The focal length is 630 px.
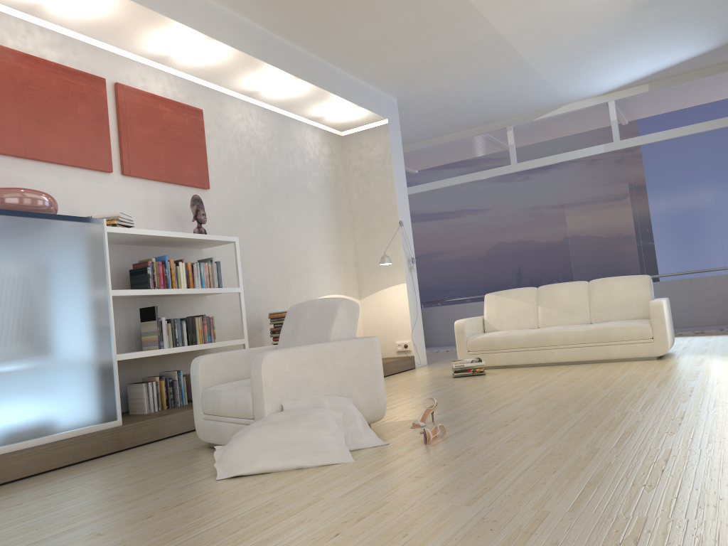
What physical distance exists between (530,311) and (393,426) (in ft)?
12.3

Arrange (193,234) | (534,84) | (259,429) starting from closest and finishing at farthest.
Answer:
(259,429) < (193,234) < (534,84)

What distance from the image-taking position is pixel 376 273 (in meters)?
8.25

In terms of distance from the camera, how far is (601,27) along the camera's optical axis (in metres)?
6.90

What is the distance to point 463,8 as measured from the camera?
6.12 meters

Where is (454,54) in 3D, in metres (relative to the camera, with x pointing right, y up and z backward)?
(1.04, 2.50, -7.21)

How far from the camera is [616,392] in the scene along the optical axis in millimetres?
4389

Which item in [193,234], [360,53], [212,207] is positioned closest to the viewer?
[193,234]

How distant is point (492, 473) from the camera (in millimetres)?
2616

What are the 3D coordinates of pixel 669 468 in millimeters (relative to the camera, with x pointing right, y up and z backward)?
(1169, -750, -2414)

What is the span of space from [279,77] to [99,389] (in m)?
3.72

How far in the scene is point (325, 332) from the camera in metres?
3.91

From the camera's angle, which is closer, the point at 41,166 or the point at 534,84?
the point at 41,166

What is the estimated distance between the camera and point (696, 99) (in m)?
9.74

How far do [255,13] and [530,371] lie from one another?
4.30 metres

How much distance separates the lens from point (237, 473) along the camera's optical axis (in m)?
3.04

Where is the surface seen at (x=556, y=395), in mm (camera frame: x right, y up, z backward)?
(1380, -880, -4525)

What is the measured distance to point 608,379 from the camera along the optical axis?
16.6 feet

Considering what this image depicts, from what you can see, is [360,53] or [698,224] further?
[698,224]

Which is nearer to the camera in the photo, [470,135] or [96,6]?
[96,6]

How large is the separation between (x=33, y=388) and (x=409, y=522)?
8.64ft

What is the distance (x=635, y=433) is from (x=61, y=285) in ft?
11.2

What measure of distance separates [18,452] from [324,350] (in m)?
1.81
